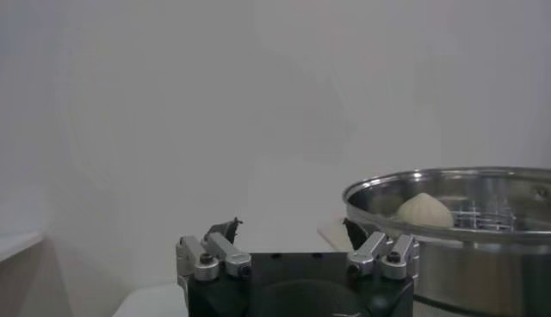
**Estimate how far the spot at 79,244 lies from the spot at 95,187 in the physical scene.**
13.8 cm.

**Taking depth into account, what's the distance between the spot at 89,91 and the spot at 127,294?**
46.5 cm.

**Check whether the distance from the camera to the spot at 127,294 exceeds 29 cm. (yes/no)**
Yes.

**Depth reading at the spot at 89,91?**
59.6 cm.

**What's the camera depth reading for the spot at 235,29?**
60.9 cm.

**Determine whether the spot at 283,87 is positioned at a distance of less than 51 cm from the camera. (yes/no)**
No.

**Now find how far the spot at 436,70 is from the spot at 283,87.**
37.4 cm.

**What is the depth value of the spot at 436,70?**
67.4 cm.

